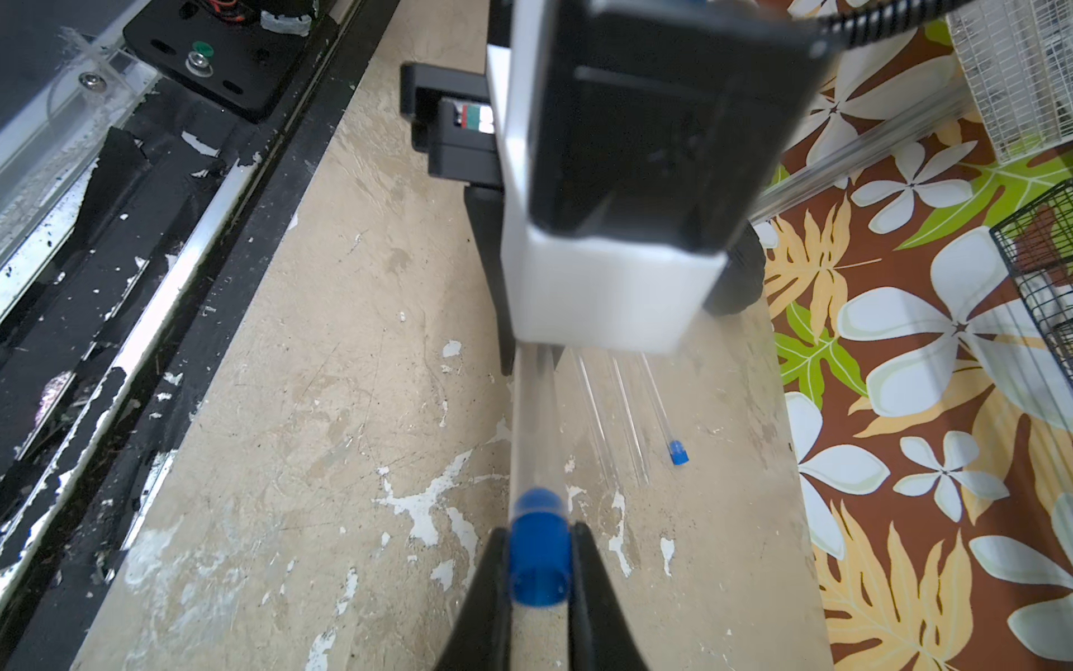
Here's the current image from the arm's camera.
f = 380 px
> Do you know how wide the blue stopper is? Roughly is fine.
13 millimeters
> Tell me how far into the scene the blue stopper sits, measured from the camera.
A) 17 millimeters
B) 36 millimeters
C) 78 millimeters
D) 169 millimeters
C)
